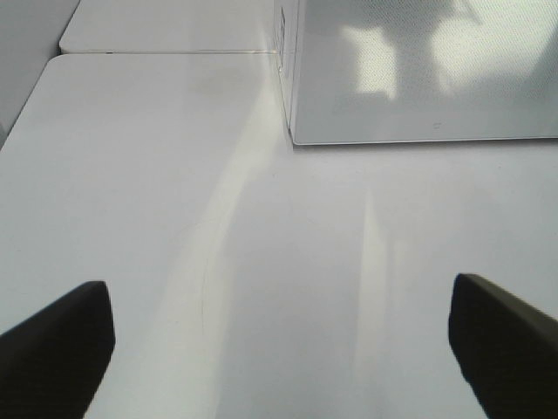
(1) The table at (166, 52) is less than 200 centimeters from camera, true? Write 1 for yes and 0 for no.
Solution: 1
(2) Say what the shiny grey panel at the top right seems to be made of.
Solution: Metal, or something metallic-looking
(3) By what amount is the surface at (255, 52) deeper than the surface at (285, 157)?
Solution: 16.2 centimeters
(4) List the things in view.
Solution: Two dark gripper tips, a pale flat surface, a shiny grey panel
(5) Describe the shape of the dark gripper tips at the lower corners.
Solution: They are elongated with rounded ends.
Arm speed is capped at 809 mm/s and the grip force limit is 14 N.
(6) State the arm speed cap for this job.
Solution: The arm speed is capped at 809 mm/s.
